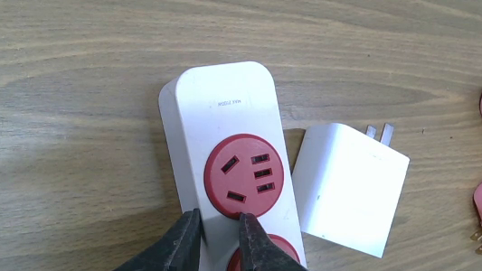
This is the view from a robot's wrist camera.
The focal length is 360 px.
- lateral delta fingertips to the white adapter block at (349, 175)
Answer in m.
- Right by 0.062 m
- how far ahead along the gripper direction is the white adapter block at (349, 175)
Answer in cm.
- 2.8 cm
